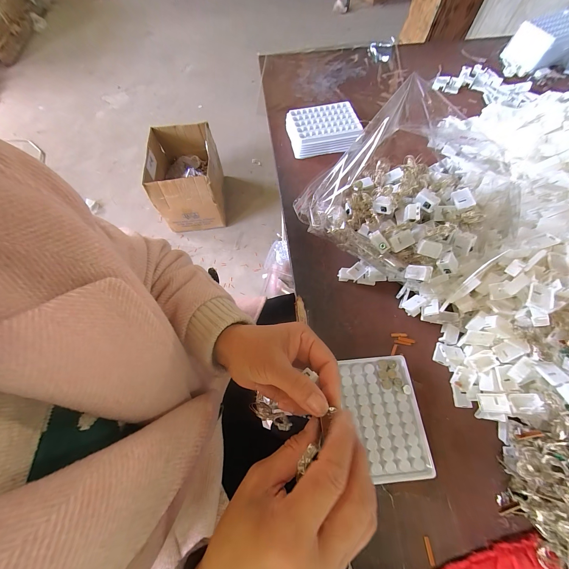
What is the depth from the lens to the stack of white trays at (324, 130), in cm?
47.8
